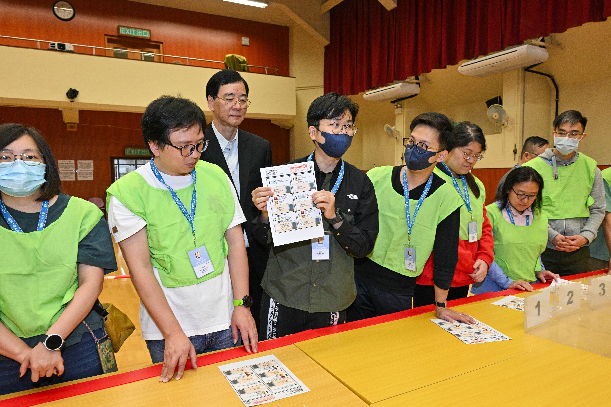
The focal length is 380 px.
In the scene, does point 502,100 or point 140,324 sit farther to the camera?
point 502,100

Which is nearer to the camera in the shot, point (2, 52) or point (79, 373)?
point (79, 373)

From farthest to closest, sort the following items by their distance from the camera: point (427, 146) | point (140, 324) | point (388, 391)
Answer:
point (427, 146) > point (140, 324) > point (388, 391)

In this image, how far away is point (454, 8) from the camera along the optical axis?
6.36 m

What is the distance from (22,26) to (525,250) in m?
10.9

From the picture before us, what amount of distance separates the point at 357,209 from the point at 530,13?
4993 mm

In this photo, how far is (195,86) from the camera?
28.3 ft

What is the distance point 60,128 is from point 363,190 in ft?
32.9

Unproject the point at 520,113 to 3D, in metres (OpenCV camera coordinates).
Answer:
(3.46, -1.46, 6.14)

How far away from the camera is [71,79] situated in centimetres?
743

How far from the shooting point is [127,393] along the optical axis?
1133mm

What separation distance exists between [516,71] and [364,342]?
20.3ft

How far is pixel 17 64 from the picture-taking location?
277 inches

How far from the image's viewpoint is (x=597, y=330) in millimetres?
1482

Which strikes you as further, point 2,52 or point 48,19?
point 48,19

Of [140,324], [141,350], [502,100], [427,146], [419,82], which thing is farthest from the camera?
[419,82]

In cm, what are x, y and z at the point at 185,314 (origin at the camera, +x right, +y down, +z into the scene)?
(-45, 42, 144)

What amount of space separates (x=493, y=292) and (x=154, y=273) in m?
1.86

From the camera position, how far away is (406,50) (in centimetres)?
731

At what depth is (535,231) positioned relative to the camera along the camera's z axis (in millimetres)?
2375

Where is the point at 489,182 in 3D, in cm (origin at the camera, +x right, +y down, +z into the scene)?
(320, -36, 662)

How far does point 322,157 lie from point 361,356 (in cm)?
85

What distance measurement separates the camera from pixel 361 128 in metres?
10.9
